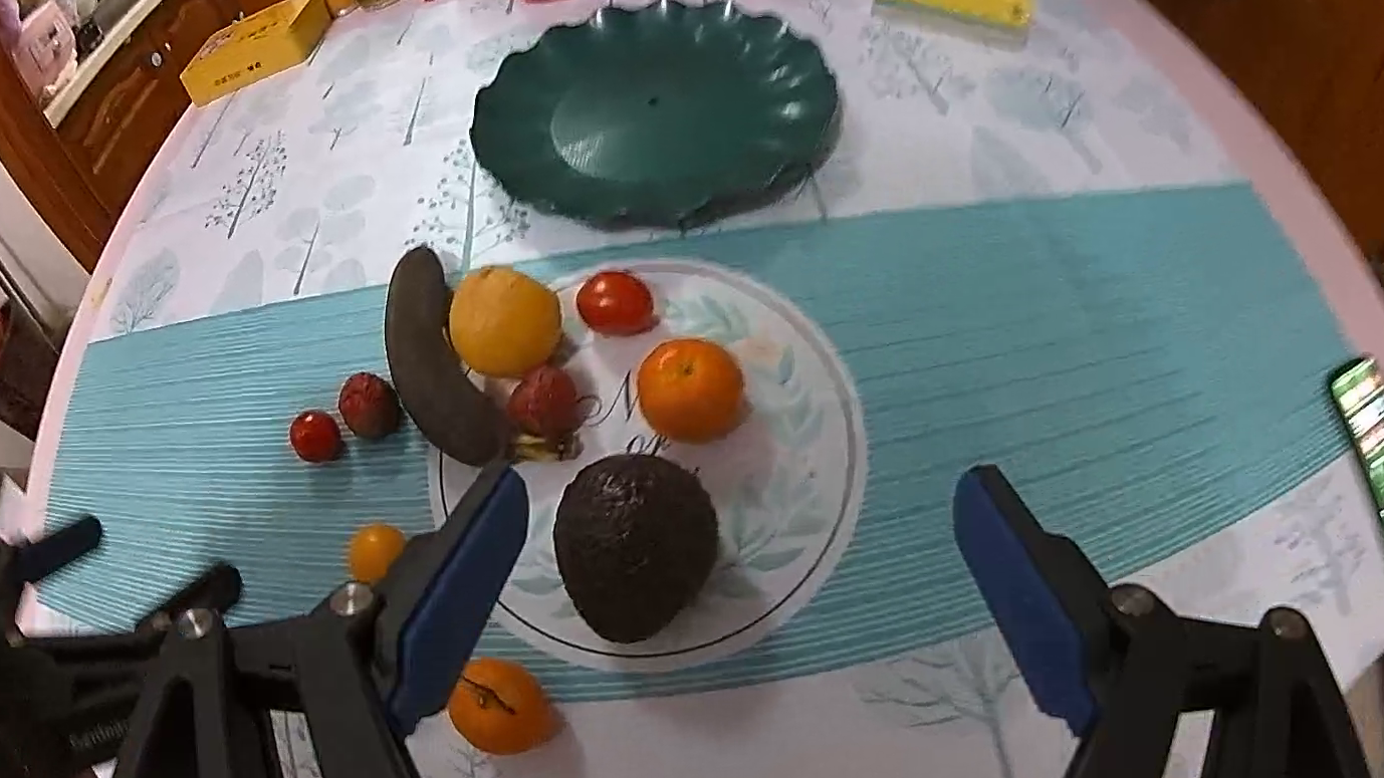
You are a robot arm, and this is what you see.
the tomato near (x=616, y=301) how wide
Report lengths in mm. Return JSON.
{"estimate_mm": 38}
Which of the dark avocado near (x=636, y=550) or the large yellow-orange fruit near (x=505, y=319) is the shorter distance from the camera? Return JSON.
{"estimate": "dark avocado"}
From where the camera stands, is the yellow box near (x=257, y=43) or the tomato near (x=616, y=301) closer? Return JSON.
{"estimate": "tomato"}
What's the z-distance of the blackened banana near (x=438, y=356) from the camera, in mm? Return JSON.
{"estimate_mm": 263}
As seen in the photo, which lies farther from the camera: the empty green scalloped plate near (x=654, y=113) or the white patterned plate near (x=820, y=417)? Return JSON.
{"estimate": "empty green scalloped plate"}
